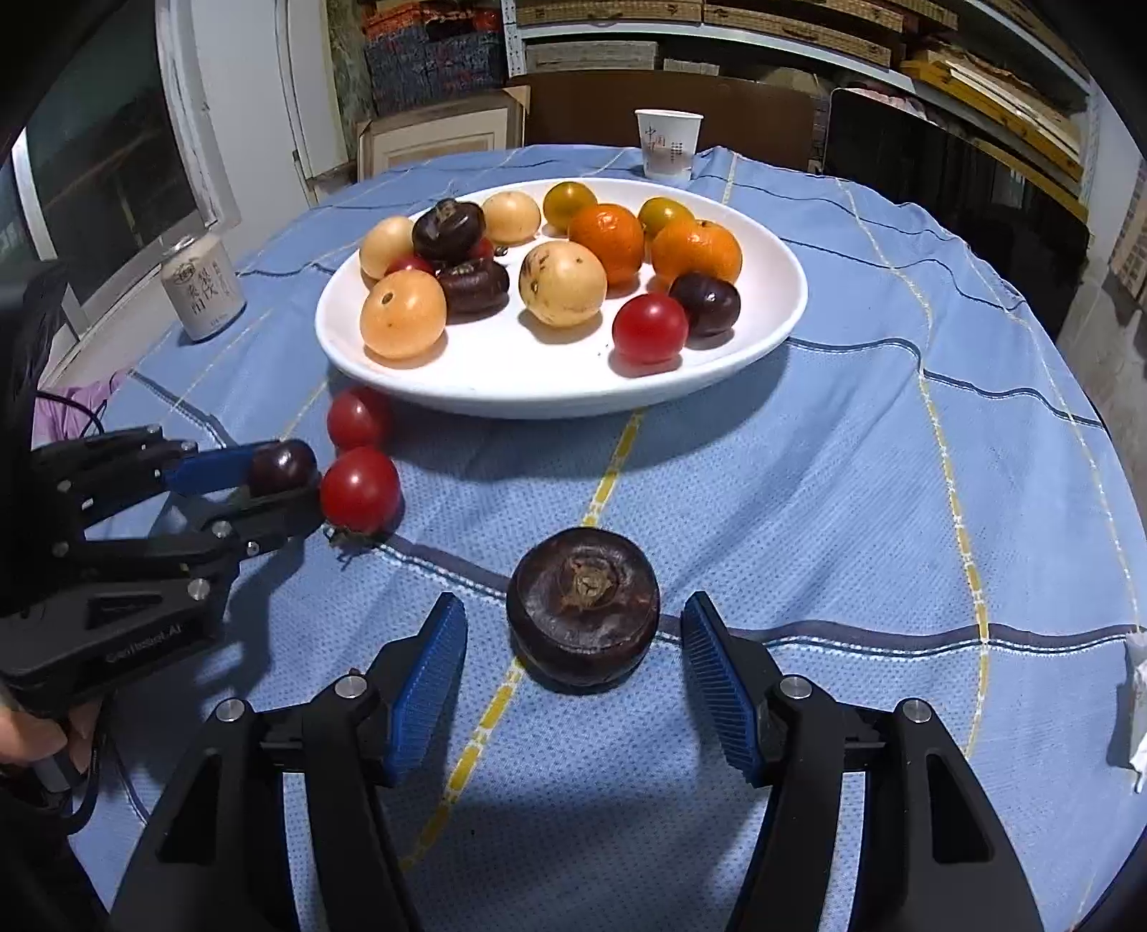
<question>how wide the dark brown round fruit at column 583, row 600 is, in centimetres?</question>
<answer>4 centimetres</answer>
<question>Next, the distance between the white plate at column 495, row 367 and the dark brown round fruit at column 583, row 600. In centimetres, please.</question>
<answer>12 centimetres</answer>
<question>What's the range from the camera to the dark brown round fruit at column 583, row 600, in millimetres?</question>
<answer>107 millimetres</answer>
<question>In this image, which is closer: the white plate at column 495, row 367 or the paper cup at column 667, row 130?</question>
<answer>the white plate</answer>
